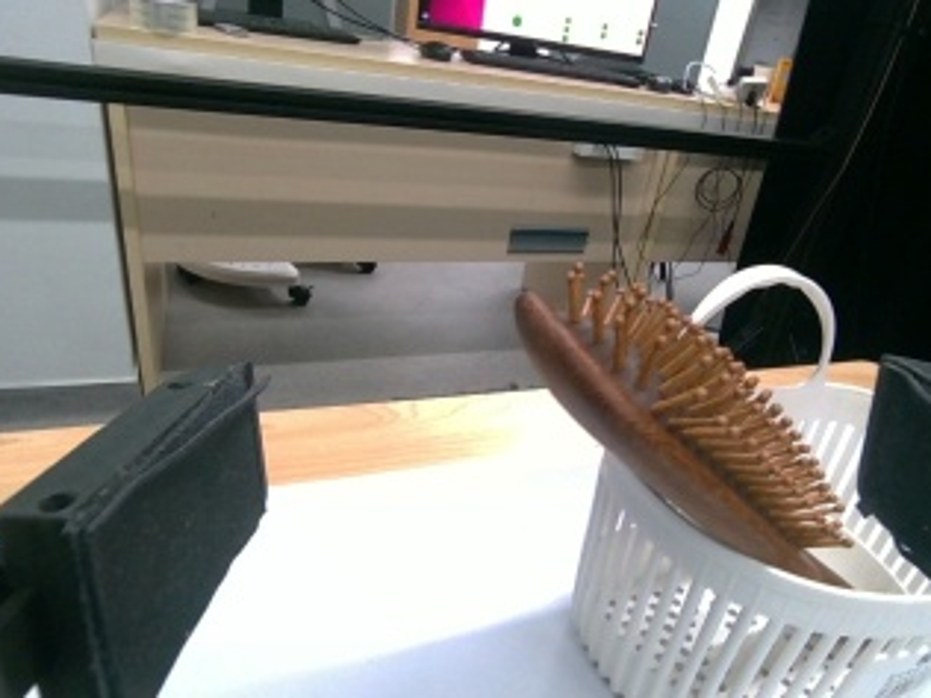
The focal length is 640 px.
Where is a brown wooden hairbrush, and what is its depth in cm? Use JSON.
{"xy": [658, 393], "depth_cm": 16.4}
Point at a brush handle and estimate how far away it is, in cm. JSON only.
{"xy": [620, 422], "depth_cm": 15.2}
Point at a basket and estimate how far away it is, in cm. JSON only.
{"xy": [702, 622], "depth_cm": 21.4}
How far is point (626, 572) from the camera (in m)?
0.23
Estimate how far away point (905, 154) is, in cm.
129.0
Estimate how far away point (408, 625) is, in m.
0.27
